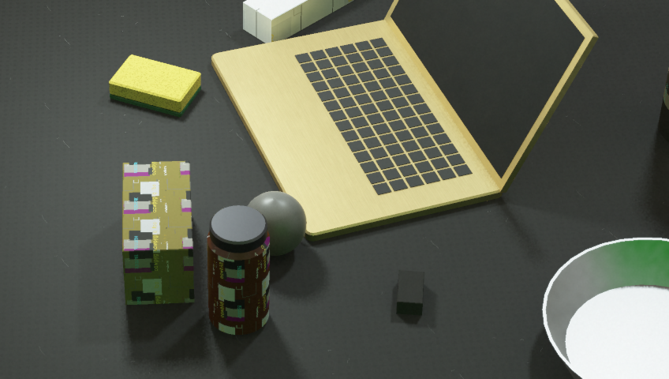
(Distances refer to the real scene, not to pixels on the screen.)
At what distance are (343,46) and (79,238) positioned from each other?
43.1 cm

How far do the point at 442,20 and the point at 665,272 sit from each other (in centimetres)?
41.8

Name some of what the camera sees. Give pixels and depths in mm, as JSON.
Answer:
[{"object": "ball", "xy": [282, 220], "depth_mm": 1838}, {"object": "box", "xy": [157, 233], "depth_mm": 1792}]

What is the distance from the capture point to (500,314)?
182.6cm

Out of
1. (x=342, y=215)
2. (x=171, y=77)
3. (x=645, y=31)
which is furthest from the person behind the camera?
(x=645, y=31)

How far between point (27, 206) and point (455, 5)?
0.54 meters

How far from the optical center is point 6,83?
208.8 cm

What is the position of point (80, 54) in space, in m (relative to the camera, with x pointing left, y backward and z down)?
(0.300, -2.135, -0.160)

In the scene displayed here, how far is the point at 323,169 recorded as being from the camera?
197.1 cm

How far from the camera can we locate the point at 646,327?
181.3 cm

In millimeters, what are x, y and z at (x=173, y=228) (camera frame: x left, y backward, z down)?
(160, -1798, 39)

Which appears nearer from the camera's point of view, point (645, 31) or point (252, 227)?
point (252, 227)

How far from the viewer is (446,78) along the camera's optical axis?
2.06 m

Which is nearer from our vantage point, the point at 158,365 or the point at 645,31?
the point at 158,365

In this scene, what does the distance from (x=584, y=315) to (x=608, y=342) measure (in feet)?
0.14

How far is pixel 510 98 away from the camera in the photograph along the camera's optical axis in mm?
1959

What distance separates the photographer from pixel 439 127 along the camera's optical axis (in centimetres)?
203.0

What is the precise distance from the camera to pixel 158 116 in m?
2.05
